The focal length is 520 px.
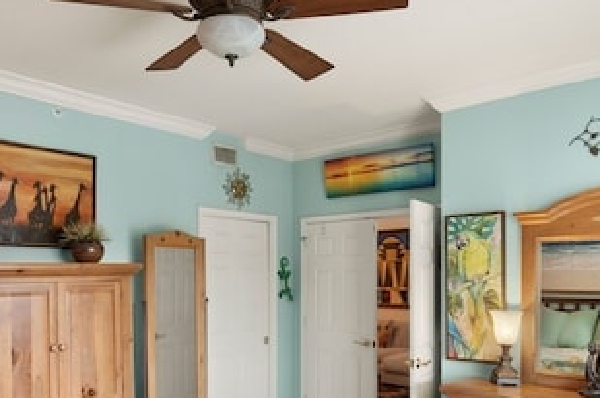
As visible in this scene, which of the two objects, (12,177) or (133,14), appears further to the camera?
(12,177)

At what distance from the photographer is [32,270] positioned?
8.91ft

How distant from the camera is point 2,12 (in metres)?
2.48

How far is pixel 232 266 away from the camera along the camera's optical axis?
448 cm

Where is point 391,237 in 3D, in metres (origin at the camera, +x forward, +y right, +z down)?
(7.17, 1.24, 0.58)

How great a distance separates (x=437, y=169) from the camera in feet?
13.9

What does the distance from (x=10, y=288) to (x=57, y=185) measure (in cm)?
89

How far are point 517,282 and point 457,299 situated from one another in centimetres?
38

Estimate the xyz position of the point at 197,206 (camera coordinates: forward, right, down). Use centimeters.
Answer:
(426, -85, 9)

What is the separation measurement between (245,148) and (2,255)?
227 cm

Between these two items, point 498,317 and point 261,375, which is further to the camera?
point 261,375

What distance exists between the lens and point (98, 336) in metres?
3.00

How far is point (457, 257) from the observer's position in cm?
344

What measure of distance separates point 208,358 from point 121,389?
116 cm

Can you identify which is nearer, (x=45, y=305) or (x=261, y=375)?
(x=45, y=305)

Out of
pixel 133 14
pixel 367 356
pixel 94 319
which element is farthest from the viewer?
pixel 367 356

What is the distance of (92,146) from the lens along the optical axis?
142 inches

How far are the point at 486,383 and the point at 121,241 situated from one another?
8.63ft

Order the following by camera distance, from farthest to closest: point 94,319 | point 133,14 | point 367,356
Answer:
point 367,356 > point 94,319 > point 133,14

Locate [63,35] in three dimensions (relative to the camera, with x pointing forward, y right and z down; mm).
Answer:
(2719, -1198, -797)

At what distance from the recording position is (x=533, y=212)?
316 cm

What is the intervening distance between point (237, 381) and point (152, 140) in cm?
215

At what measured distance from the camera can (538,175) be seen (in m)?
3.24
